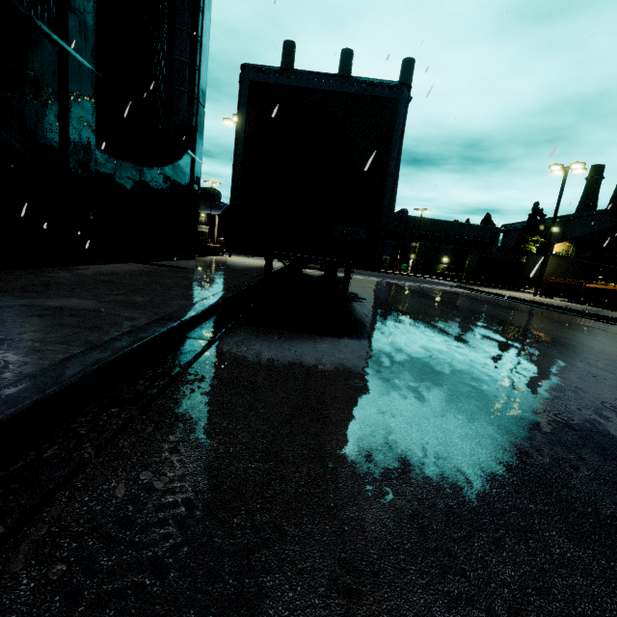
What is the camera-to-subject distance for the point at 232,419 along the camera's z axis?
95.0 inches

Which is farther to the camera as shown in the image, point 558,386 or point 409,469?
point 558,386

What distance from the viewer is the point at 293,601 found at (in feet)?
3.99

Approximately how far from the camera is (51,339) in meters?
2.85

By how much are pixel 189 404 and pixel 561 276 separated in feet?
121

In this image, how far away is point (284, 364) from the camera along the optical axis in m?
3.72

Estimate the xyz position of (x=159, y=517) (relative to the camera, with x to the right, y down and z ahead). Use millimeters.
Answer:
(-725, 1016, 1502)

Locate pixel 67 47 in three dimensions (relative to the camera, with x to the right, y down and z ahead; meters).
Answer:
(-5.40, -5.85, 6.92)

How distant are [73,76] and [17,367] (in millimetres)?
8422

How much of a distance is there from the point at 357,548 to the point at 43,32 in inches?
402

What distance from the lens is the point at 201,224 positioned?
56594mm

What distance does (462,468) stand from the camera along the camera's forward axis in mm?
2186

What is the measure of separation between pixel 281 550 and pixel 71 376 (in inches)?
72.1

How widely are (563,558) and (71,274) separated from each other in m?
8.40

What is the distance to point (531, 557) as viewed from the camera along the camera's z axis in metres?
1.54

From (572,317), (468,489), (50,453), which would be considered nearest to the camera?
(50,453)

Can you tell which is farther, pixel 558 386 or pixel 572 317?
pixel 572 317

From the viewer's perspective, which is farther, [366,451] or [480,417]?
[480,417]

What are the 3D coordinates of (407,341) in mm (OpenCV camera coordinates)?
(1808, 609, 5645)

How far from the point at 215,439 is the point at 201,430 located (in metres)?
0.15

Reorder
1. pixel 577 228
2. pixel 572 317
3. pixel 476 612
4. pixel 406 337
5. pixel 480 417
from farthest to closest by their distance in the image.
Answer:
pixel 577 228 > pixel 572 317 > pixel 406 337 > pixel 480 417 > pixel 476 612

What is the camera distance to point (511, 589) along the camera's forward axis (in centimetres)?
137

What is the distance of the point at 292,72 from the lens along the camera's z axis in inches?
187
